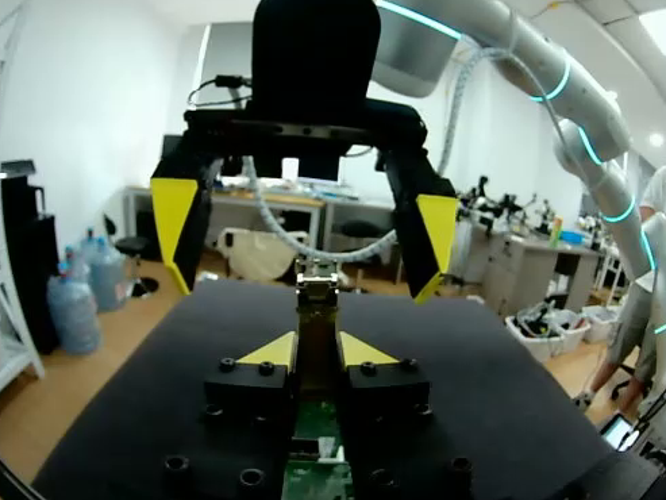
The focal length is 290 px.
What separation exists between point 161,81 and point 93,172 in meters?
1.316

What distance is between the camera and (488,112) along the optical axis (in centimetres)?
246.7

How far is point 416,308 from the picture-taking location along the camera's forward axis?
60.9 centimetres

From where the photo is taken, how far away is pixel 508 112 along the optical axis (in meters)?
2.464

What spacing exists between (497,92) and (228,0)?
9.605 ft

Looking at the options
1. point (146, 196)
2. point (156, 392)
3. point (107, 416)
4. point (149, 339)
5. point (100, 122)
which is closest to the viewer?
point (107, 416)

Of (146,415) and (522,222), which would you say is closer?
(146,415)

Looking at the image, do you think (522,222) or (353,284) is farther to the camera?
(522,222)

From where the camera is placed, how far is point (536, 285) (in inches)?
63.97

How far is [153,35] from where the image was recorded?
5.695 ft

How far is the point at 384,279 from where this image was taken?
9.000 feet

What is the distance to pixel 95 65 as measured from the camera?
118.9 cm

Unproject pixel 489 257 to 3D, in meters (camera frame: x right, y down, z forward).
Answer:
(1.193, 0.076, 1.945)

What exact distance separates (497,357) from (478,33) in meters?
0.502

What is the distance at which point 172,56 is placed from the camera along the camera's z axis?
219.6 centimetres

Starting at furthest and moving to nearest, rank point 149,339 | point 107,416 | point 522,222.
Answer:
1. point 522,222
2. point 149,339
3. point 107,416

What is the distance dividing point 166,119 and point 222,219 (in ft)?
4.280

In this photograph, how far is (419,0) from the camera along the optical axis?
0.183 meters

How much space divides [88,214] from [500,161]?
387.3cm

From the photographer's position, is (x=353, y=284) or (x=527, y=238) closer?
(x=527, y=238)

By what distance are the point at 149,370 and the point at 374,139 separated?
392mm

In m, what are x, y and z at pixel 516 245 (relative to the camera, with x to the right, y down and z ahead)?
(1.227, -0.007, 1.625)

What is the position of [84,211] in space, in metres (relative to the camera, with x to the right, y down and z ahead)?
(-1.815, -0.240, 1.492)
